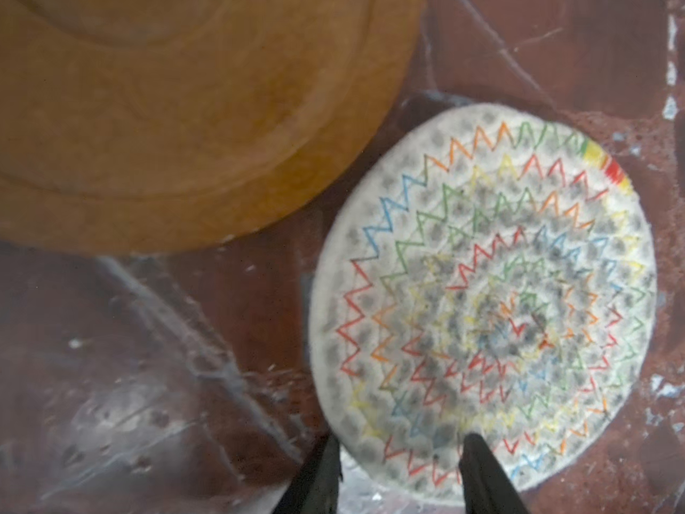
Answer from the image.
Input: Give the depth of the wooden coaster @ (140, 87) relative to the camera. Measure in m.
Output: About 0.070 meters.
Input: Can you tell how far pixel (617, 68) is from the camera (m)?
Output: About 0.090 meters.
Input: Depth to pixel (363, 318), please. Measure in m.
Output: About 0.087 meters.
